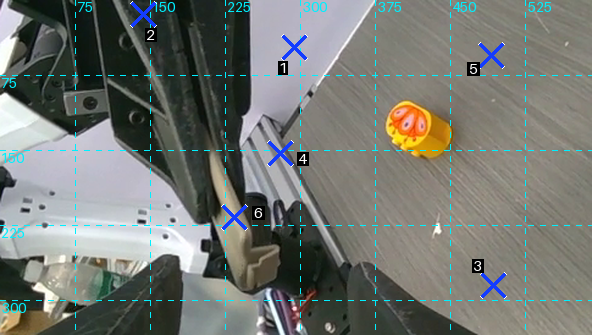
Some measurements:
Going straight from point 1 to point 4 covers 16.3 cm.
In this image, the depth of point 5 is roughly 51.7 cm.
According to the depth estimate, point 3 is 42.6 cm from the camera.
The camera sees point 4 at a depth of 76.7 cm.
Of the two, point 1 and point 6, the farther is point 1.
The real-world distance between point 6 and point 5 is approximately 43.4 cm.
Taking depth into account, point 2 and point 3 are 36.0 cm apart.
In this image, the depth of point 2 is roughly 17.1 cm.
